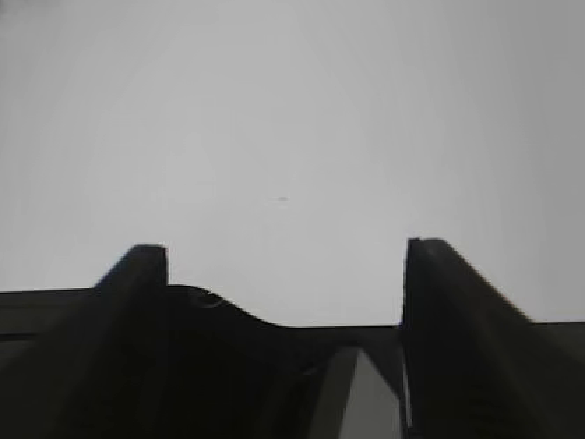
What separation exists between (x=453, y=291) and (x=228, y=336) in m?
0.29

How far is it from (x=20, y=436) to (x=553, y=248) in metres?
0.31

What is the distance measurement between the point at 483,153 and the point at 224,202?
136 millimetres

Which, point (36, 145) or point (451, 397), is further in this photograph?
point (36, 145)

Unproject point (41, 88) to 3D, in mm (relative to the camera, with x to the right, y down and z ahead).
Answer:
(-139, -73, 375)

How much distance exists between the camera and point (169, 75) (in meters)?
0.36

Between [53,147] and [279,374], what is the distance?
6.93 inches

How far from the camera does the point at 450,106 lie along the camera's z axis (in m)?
0.33

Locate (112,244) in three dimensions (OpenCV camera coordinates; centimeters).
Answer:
(-10.0, 1.4, 38.3)

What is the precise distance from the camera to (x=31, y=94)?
0.38m

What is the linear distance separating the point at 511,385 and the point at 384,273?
27.8 centimetres

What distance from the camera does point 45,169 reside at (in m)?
0.38

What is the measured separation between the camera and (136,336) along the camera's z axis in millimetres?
101

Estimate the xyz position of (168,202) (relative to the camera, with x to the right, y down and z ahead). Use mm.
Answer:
(-67, -9, 372)

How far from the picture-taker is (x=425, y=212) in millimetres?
344

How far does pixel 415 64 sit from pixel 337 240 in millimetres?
98

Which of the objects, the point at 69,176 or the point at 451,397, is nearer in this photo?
the point at 451,397

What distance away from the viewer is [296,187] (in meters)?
0.36

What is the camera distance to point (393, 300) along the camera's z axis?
356mm

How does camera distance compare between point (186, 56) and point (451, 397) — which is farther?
point (186, 56)

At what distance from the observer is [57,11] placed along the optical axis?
1.198ft

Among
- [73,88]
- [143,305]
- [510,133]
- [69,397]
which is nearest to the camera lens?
[69,397]

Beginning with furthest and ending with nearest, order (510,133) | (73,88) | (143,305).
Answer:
(73,88) > (510,133) > (143,305)
